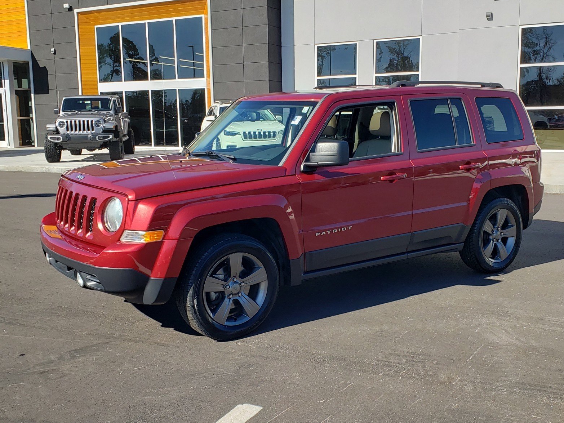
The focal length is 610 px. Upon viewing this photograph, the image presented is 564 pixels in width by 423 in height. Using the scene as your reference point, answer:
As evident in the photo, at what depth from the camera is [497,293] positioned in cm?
562

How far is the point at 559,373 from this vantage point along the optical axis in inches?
152

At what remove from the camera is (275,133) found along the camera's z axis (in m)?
5.05

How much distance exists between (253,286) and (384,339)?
105 centimetres

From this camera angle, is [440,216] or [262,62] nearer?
[440,216]

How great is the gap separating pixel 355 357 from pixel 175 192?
167cm

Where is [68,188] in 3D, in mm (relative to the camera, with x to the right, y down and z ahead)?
(-1670, -176, 4744)

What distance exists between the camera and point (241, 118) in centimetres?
551

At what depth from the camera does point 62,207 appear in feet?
15.8

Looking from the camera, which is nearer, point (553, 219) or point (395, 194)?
point (395, 194)

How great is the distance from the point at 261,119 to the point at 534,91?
17.1 metres

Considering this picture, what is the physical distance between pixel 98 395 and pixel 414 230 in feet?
10.1

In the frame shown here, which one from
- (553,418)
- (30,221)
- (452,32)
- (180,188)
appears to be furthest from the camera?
(452,32)

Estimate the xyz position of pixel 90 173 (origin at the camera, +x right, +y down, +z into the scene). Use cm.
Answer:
(-150, -30, 475)

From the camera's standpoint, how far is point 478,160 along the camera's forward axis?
582 cm

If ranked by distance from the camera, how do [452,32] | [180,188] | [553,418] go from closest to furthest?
1. [553,418]
2. [180,188]
3. [452,32]

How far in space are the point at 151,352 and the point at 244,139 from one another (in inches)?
77.1

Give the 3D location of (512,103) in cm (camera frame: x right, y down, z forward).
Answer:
(243, -113, 638)

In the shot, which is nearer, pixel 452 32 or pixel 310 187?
pixel 310 187

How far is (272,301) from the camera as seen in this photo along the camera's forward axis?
4618 mm

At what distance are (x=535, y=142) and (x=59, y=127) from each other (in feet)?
50.6

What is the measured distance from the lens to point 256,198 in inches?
175

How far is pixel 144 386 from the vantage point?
12.2ft
